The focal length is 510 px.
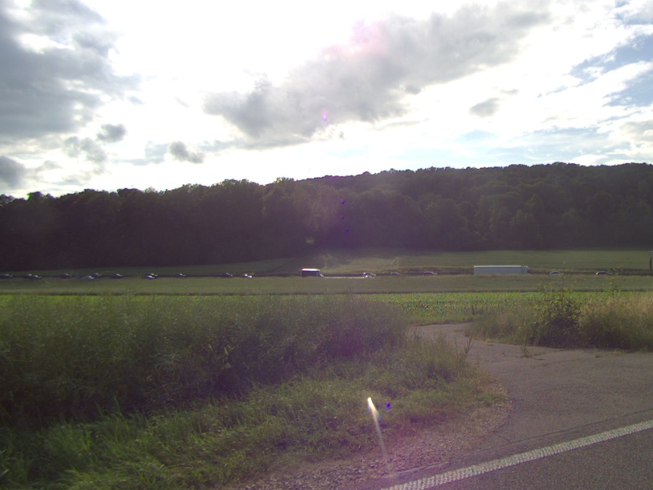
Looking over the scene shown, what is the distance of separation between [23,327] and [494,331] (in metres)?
12.3

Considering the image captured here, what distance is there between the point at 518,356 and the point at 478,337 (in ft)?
14.2

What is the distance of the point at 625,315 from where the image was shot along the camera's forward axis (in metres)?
11.2

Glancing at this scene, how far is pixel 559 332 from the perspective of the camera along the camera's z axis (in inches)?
458

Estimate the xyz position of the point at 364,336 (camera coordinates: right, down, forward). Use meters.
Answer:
(0.63, 1.43, 8.21)

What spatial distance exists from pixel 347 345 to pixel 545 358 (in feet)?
11.7

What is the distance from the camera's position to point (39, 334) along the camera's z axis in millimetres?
4496

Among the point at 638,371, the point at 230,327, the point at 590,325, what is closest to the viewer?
the point at 230,327

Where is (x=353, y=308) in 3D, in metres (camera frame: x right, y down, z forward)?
(0.45, 1.03, 8.51)

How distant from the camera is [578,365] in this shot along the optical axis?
7684 millimetres

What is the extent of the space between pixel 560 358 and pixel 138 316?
6.89m

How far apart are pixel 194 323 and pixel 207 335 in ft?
0.75

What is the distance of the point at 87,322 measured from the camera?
5.09m

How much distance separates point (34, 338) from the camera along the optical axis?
15.1 feet

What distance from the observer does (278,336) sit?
6716mm

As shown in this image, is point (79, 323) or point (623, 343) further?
point (623, 343)

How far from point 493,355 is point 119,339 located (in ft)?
23.3

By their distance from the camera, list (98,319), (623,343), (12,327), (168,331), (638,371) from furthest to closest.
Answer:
(623,343)
(638,371)
(168,331)
(98,319)
(12,327)

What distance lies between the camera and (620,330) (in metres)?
10.8

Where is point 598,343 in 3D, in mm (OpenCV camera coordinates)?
(6012, 2086, 10873)

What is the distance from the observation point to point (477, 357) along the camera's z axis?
9164 mm

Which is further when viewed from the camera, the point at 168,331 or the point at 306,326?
the point at 306,326

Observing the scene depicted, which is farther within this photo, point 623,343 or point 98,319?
point 623,343
